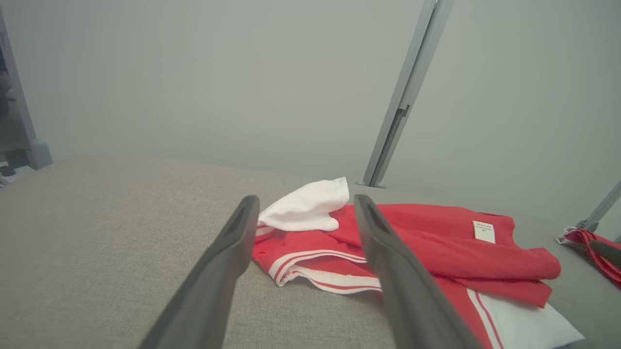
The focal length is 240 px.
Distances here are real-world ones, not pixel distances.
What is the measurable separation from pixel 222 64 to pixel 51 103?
470mm

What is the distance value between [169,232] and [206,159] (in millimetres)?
486

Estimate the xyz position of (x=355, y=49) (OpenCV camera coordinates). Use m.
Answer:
(0.113, -0.348, 0.593)

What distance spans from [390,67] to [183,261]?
2.113 feet

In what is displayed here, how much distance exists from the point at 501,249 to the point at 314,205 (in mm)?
227

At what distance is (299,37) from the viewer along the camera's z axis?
1.868ft

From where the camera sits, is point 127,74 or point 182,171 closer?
point 182,171

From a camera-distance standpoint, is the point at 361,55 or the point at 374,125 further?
the point at 374,125

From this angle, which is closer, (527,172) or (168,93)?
(168,93)

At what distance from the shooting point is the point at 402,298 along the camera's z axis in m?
0.063

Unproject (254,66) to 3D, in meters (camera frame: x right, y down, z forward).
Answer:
(-0.141, -0.303, 0.593)

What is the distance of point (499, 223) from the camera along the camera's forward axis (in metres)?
0.322

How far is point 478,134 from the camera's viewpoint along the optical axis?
0.734 meters

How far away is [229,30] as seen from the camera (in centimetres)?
55.1

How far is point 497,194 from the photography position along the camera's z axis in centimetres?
85.4

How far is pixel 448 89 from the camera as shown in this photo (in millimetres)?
666

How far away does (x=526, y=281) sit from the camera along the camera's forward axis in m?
0.261

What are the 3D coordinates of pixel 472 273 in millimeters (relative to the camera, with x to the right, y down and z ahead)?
(178, 94, 257)

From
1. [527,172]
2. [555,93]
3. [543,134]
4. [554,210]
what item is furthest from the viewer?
[554,210]

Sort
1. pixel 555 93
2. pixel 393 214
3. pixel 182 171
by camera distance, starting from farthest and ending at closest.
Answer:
pixel 555 93, pixel 182 171, pixel 393 214

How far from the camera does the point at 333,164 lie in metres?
0.749

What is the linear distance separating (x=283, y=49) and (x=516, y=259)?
23.92 inches

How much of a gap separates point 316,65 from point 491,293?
582 millimetres
